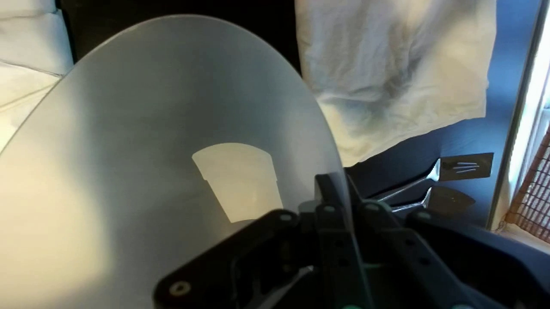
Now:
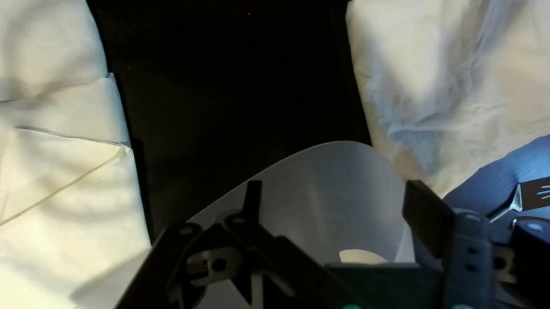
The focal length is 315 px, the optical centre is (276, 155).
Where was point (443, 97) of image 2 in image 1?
[378, 72]
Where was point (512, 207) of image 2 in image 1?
[429, 177]
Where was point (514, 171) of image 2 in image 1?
[438, 146]
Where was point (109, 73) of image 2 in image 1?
[57, 9]
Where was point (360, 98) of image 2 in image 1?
[300, 63]
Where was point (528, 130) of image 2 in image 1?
[452, 112]
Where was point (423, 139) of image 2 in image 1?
[353, 107]
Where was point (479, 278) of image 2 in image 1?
on the gripper
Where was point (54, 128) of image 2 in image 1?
[1, 55]
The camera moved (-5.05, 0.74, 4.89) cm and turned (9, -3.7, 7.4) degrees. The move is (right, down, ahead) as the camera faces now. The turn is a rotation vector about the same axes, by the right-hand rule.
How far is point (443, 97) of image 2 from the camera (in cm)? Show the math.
Same point in image 1: (378, 72)
Lens distortion: small
Corrected for the turn = (378, 72) rotated by (-9, 3.7, -7.4) degrees = (389, 108)
Shift in x = 389 − 443 = -54 px
Pixels from centre = 389 − 276 = 113 px
Depth = (focal length × move right − pixels from centre × move ahead) ÷ shift = (315 × (-5.05) − 113 × 4.89) ÷ (-54) = (-1590.75 − 552.57) ÷ (-54) = -2143.32 ÷ (-54) = 39.7 cm
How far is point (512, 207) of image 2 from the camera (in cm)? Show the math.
Same point in image 1: (429, 177)
Lens distortion: small
Corrected for the turn = (429, 177) rotated by (-9, 3.7, -7.4) degrees = (463, 207)
Shift in x = 463 − 512 = -49 px
Pixels from centre = 463 − 276 = 187 px
Depth = (focal length × move right − pixels from centre × move ahead) ÷ shift = (315 × (-5.05) − 187 × 4.89) ÷ (-49) = (-1590.75 − 914.43) ÷ (-49) = -2505.18 ÷ (-49) = 51.1 cm
